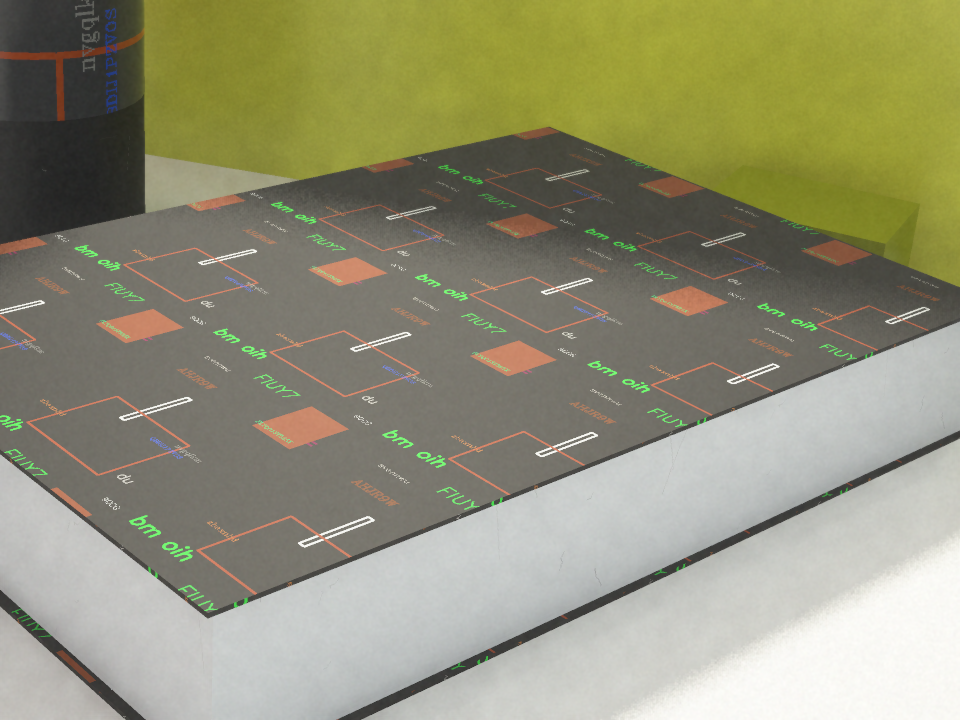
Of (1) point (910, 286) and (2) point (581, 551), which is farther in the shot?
(1) point (910, 286)

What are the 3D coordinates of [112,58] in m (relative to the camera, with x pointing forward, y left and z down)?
(0.456, 0.095, -0.078)

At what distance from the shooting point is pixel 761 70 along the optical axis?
493mm

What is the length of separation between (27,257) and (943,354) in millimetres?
205

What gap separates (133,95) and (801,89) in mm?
183

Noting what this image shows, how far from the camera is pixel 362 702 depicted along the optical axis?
302 millimetres

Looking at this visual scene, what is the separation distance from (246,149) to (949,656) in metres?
0.29

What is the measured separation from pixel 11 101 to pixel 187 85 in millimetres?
100

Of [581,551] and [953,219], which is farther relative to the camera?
[953,219]

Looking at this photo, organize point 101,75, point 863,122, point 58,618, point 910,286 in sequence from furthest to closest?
point 863,122, point 101,75, point 910,286, point 58,618

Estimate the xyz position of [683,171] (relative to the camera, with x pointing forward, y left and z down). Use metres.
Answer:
(0.510, -0.059, -0.054)

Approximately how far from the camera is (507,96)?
20.29 inches

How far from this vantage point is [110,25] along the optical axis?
45.2 centimetres

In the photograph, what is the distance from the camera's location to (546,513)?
0.32 m

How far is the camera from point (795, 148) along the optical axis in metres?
0.50

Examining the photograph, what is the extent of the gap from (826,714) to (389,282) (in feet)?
0.45

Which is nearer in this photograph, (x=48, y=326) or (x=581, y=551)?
(x=581, y=551)

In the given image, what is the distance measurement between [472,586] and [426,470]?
2.2cm

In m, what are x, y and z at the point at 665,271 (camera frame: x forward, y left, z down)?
(0.406, -0.043, -0.020)

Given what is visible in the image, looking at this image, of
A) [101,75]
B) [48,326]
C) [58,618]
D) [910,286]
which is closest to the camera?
[58,618]

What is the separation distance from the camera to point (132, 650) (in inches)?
11.51

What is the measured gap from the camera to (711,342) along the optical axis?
37.1cm

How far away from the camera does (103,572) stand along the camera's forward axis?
0.29 metres
